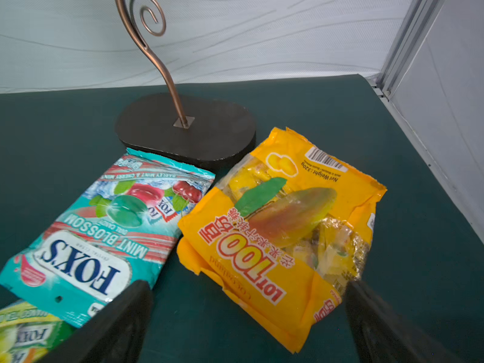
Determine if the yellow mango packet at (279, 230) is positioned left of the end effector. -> nope
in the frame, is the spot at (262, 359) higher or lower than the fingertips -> The spot at (262, 359) is lower in the frame.
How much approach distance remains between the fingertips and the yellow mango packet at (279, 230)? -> Close to 7.6 cm.
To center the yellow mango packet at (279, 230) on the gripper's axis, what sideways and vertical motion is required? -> Move the gripper 2.8 cm right and 3.0 cm down.
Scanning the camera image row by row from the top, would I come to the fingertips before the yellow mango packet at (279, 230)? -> Nope.
